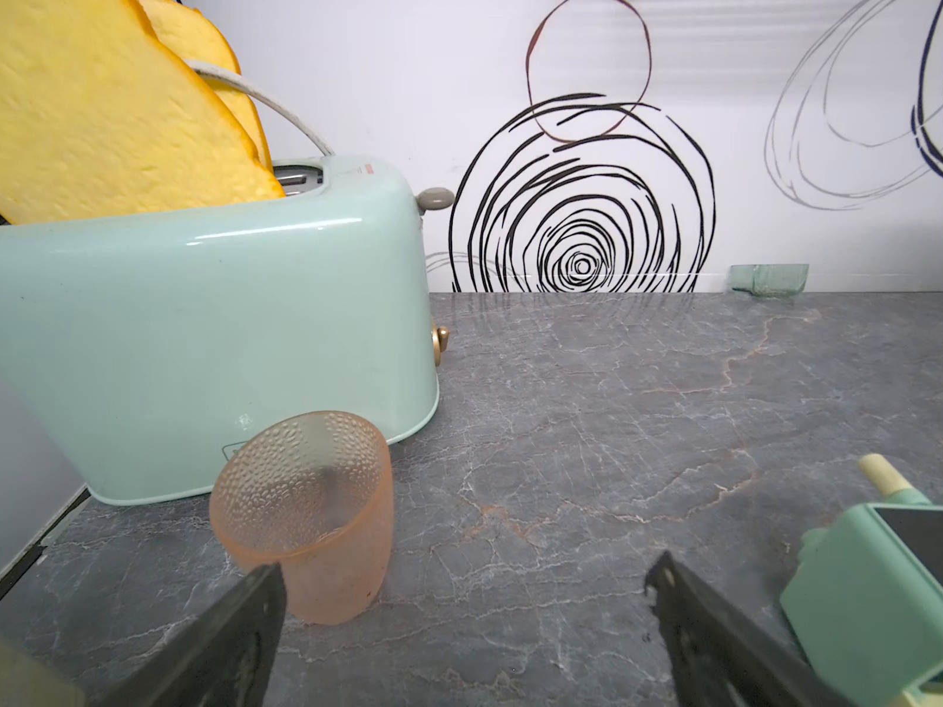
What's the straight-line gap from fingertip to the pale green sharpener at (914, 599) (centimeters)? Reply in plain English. The distance separating the pale green sharpener at (914, 599) from the fingertips is 15.9 centimeters.
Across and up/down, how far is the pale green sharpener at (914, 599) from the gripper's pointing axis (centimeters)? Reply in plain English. In the gripper's own frame, pointing the fingers straight at the pale green sharpener at (914, 599) calls for a shift of 15.2 centimeters right and 4.1 centimeters down.
